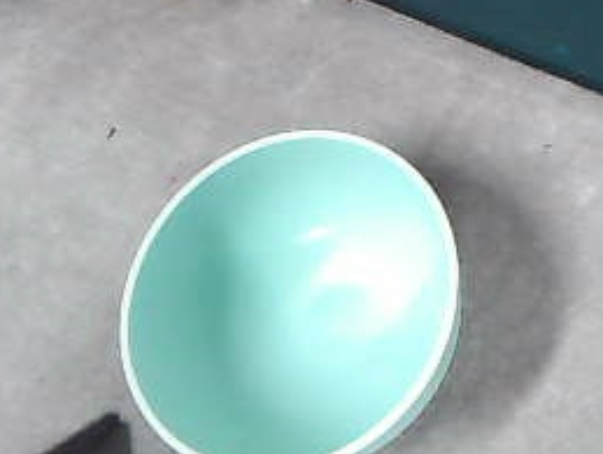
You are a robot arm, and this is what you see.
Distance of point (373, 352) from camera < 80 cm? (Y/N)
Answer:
Y
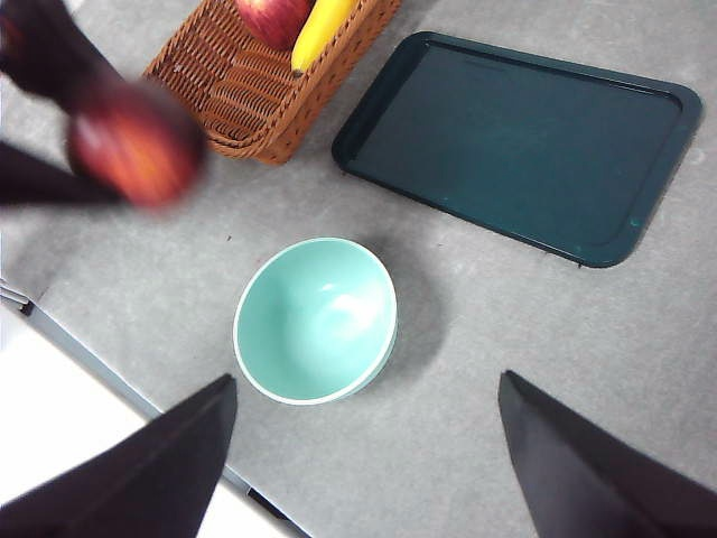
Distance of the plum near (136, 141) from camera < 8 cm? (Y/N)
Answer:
N
